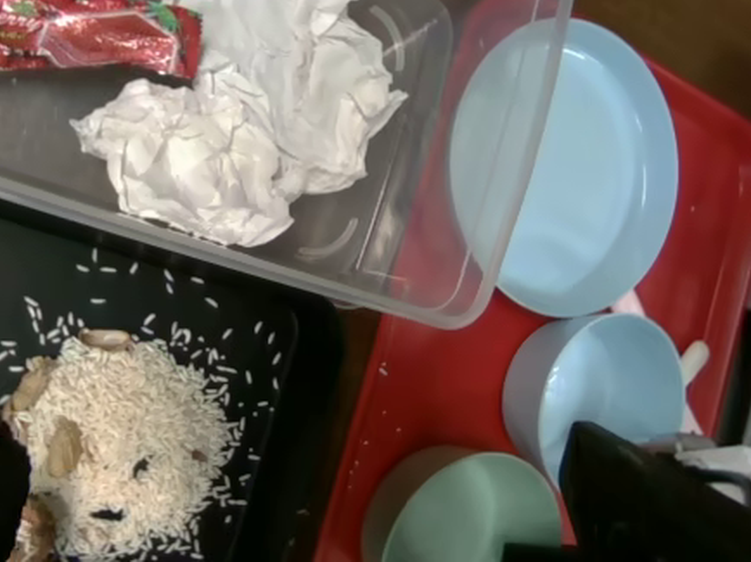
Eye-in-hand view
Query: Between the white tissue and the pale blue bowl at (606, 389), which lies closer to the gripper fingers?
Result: white tissue
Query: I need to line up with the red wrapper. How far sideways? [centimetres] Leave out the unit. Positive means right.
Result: -11.7
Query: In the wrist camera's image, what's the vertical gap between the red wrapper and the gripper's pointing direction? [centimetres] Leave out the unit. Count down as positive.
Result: -5.7
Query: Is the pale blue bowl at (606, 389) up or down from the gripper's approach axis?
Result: down
